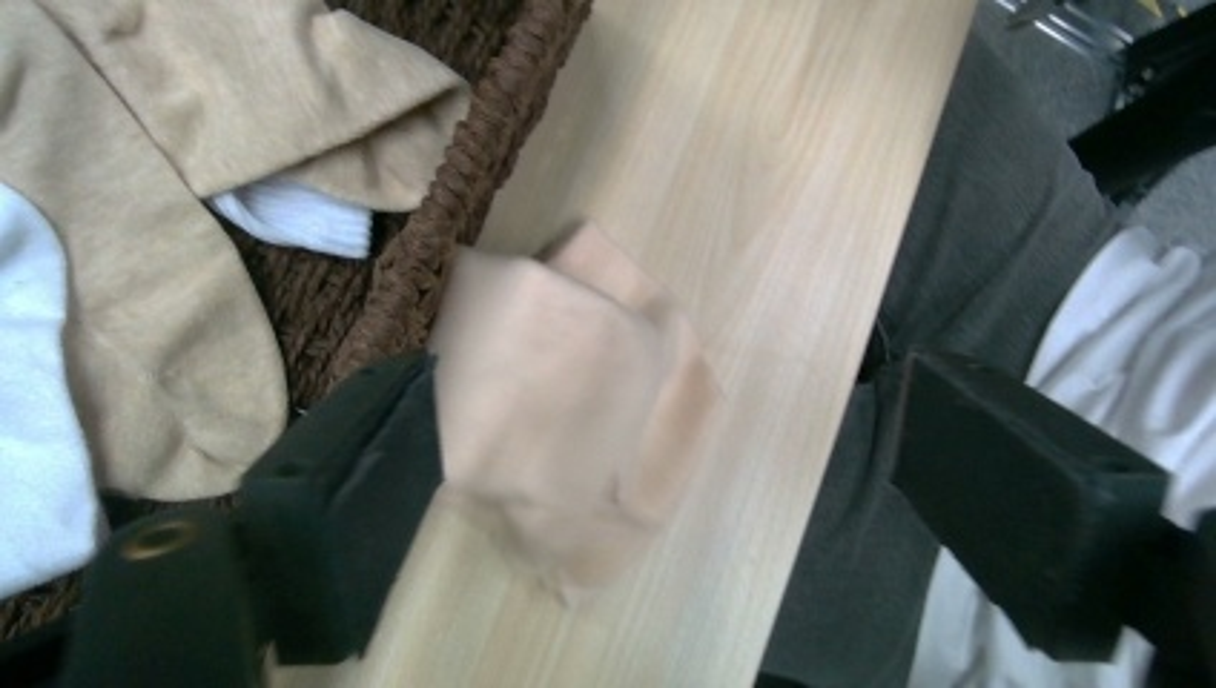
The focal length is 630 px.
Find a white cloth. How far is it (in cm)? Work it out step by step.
Pixel: (299, 216)
Edges: (286, 244), (298, 182)
Apparent size = √((298 - 286)² + (244 - 182)²) = 63 px
Physical size ≈ 2.0 cm
Distance = focal length × physical size / apparent size = 630 × 2.0 / 63 = 20.0 cm
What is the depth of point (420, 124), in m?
0.204
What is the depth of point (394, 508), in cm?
7.7
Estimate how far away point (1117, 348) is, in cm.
34.0
